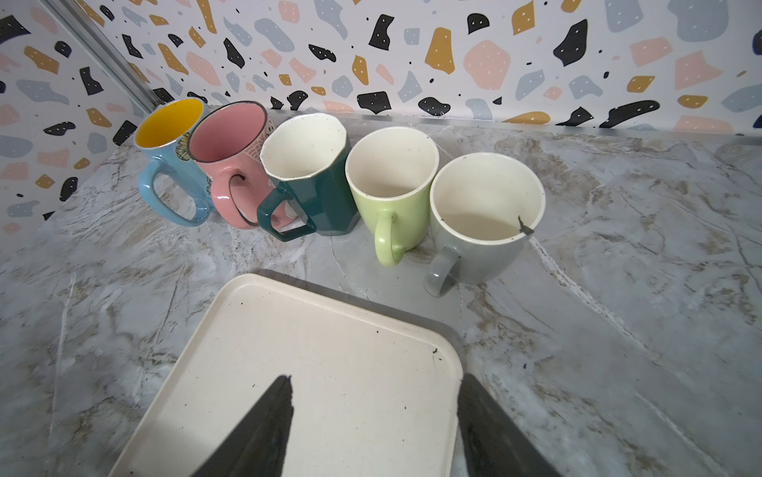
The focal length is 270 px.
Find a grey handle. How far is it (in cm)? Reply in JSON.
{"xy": [437, 284], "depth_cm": 19.3}
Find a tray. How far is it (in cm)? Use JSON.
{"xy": [374, 371], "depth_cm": 24.5}
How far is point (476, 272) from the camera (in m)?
0.219
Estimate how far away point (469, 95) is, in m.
0.393
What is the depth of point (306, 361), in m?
0.260
